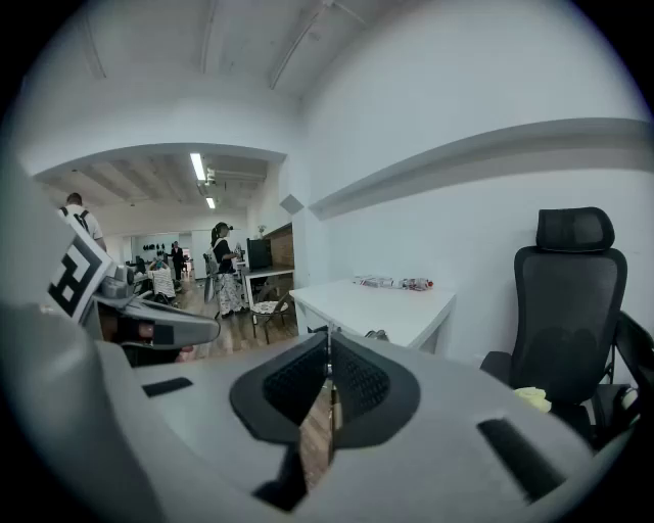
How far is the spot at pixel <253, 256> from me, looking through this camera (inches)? Looks like 97.7 inches.
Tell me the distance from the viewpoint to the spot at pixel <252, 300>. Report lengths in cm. 201.4 centimetres from the camera.
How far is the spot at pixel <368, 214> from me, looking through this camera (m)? 1.158 metres or so.
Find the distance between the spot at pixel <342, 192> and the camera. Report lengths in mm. Close to 1243 millimetres.
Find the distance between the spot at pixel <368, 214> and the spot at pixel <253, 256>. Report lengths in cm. The distance is about 208.6 centimetres.
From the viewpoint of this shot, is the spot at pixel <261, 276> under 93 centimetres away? no
